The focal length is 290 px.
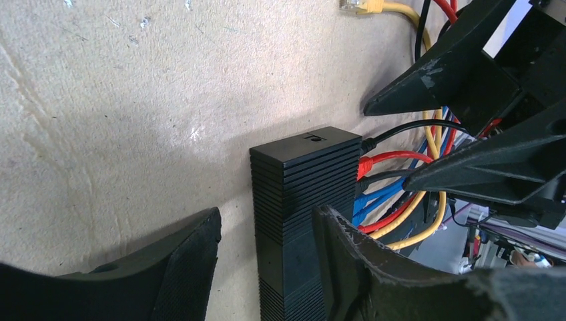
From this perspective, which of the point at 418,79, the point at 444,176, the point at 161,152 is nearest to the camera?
the point at 161,152

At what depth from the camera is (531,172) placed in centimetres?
17.1

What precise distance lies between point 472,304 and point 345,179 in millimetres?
137

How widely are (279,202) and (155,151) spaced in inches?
2.49

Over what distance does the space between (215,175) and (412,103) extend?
0.167 meters

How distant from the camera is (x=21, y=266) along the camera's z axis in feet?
0.315

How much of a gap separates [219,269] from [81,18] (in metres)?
0.132

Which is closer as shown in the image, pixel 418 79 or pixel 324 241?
pixel 324 241

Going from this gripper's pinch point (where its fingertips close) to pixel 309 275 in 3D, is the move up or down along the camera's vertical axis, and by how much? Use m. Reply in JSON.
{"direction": "down", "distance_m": 0.047}

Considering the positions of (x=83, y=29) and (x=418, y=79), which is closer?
(x=83, y=29)

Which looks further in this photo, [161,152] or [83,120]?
[161,152]

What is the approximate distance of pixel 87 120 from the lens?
99 mm

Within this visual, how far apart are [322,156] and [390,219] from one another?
0.152 m

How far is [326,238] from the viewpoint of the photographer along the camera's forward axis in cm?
12.4

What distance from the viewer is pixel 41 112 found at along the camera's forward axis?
3.54 inches

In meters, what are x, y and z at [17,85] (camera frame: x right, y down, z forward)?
(-0.081, -0.023, 0.085)

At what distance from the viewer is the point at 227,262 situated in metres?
0.166

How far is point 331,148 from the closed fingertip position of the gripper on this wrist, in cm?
4.7

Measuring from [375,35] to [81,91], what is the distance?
199mm

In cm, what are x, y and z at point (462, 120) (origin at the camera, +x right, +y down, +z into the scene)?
(14.1, -3.5, 22.9)

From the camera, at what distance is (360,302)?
77 mm

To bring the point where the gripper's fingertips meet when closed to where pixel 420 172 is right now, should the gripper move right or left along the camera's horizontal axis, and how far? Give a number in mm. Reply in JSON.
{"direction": "right", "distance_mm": 88}

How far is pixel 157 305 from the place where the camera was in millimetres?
68

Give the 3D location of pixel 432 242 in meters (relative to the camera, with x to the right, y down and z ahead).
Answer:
(0.265, 0.144, 0.519)

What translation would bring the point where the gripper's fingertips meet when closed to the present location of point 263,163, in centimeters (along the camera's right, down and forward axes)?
(-0.4, -2.4, 0.0)

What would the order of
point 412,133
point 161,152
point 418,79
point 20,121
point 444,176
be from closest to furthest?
point 20,121
point 161,152
point 444,176
point 418,79
point 412,133

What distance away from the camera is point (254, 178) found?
0.158 m
